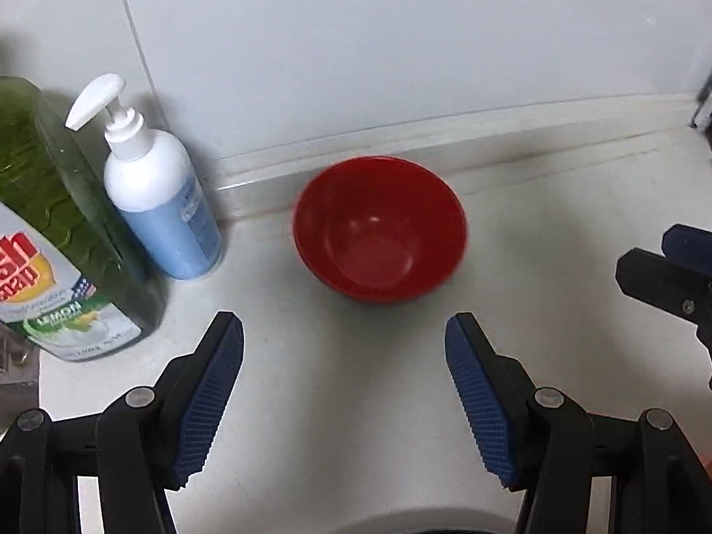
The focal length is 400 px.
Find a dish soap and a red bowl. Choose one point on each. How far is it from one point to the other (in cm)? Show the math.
Dish soap: at (150, 178), depth ≈ 21.5 cm
Red bowl: at (379, 228), depth ≈ 32.2 cm
Difference in the image plane ≈ 14.5 cm
Depth difference = 32.2 − 21.5 = 10.7 cm
Total distance = √(difference in the image plane² + depth difference²) = √(14.5² + 10.7²) = 18.0 cm
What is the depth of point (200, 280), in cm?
31.0
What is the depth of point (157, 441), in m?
0.065
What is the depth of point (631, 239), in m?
0.335
